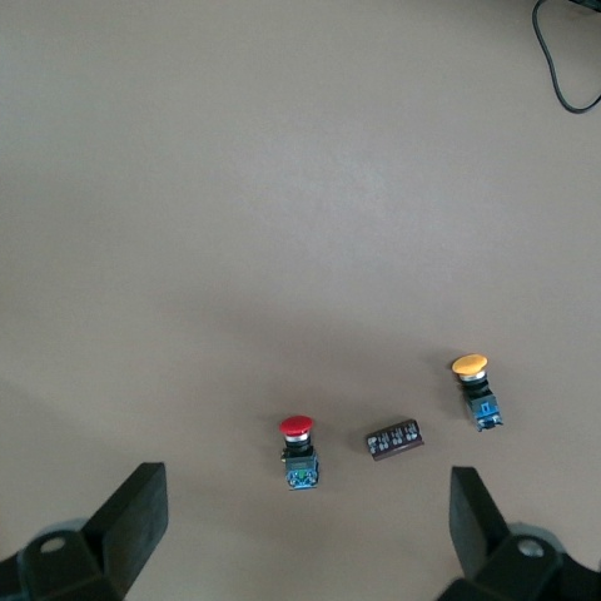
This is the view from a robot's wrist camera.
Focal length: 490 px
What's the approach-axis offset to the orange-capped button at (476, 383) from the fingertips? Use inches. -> 14.3
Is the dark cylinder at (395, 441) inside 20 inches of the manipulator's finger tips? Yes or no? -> Yes.
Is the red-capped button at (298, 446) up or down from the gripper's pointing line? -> down
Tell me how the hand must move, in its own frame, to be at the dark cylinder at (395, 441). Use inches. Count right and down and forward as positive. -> (2.8, 5.6, 14.7)
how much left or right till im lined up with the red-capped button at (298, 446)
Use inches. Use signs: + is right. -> -1.5
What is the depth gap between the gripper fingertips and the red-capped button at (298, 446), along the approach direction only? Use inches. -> 14.7
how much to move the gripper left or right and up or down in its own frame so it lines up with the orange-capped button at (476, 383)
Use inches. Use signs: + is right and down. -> (6.3, 2.9)
